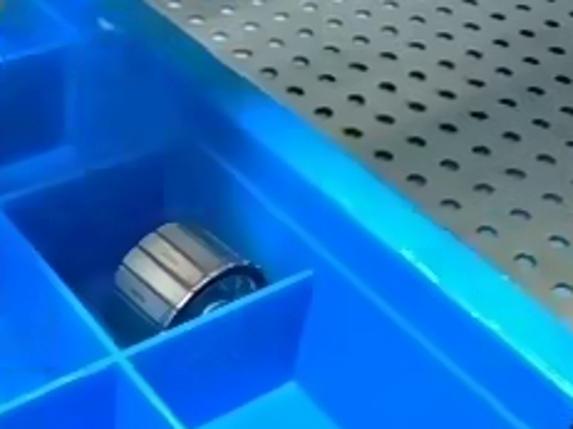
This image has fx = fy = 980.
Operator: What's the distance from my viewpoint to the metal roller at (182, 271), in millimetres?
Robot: I'd estimate 213 mm.
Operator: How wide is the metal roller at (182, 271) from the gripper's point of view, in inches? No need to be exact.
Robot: Something like 1 in.
